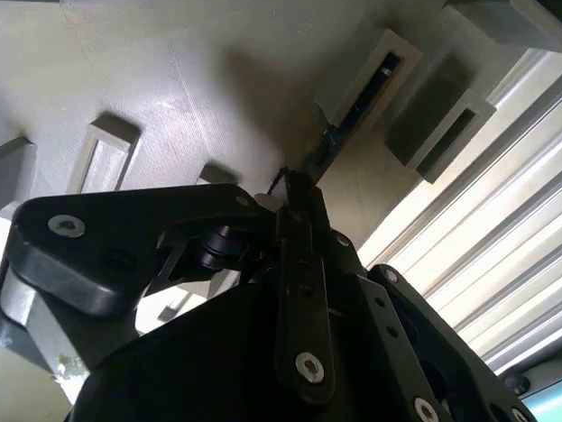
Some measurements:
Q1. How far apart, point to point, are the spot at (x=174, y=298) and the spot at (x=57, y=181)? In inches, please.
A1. The distance is about 3.5 inches.

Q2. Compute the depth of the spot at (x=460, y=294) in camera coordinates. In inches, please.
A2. Estimated at 8.4 inches.

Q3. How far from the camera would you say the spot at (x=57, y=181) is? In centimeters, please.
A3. Estimated at 16.0 centimeters.

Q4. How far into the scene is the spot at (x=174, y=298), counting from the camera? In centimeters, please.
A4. 20.7 centimeters or so.

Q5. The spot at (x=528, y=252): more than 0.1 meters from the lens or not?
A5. Yes

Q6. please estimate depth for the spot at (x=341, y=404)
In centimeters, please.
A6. It's 6.4 centimeters away.

